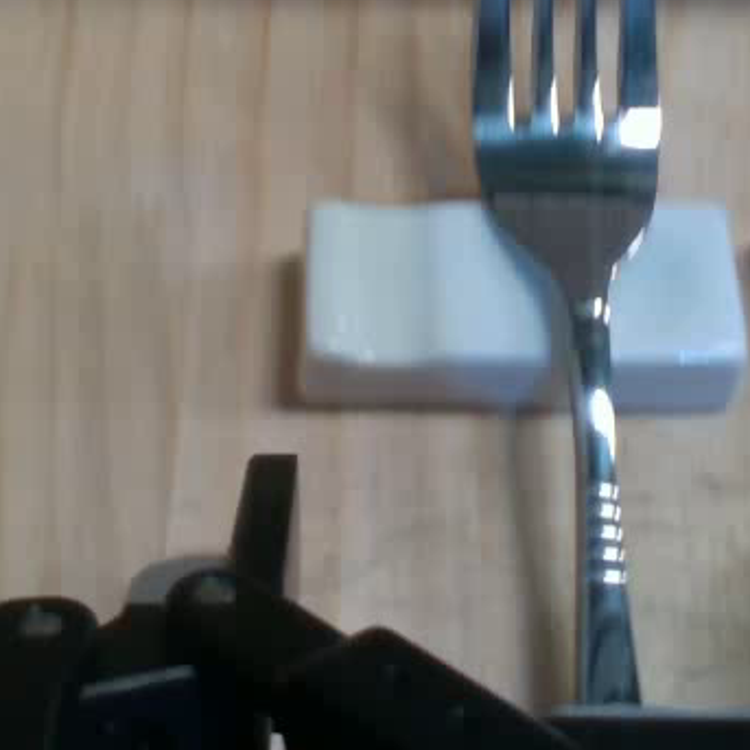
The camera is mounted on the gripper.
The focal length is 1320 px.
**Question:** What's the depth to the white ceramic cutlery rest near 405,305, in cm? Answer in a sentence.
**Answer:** I'd say 21.8 cm.

